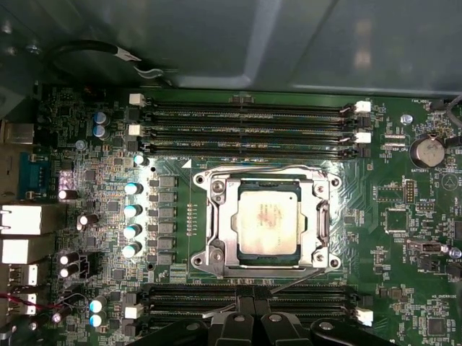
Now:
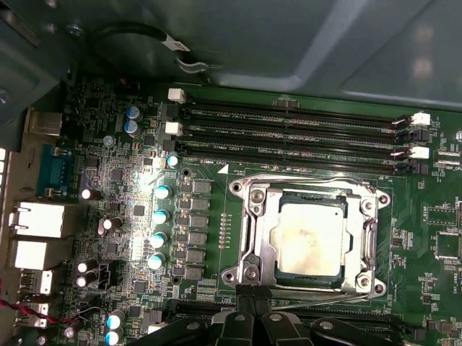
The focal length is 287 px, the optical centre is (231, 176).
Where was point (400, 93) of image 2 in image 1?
[343, 84]
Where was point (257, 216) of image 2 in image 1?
[219, 204]
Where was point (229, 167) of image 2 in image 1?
[192, 162]
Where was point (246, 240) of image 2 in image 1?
[211, 227]
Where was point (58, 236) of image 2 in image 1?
[38, 233]
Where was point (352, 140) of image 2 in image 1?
[304, 129]
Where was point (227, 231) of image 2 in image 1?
[194, 220]
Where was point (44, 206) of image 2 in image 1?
[23, 207]
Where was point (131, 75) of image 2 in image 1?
[96, 83]
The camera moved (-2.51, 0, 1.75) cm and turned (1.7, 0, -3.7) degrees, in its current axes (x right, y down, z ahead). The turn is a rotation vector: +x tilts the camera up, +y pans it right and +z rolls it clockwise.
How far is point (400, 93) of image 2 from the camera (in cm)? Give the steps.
Match in image 1: (343, 84)
Lens distortion: small
Without the rotation = (343, 84) rotated by (-1.7, 0, 3.7) degrees = (347, 101)
Parallax in x = 347 - 400 = -53 px
Pixels from centre = 347 - 231 = 116 px
Depth = (focal length * move right - pixels from centre * move ahead) / parallax = (287 * (-2.51) - 116 * 1.75) / (-53) = (-720.37 - 203) / (-53) = -923.37 / (-53) = 17.4 cm
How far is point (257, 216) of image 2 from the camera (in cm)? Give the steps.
Match in image 1: (219, 204)
Lens distortion: small
Without the rotation = (219, 204) rotated by (-1.7, 0, 3.7) degrees = (217, 212)
Parallax in x = 217 - 257 = -40 px
Pixels from centre = 217 - 231 = -14 px
Depth = (focal length * move right - pixels from centre * move ahead) / parallax = (287 * (-2.51) - (-14) * 1.75) / (-40) = (-720.37 - (-24.5)) / (-40) = -695.87 / (-40) = 17.4 cm
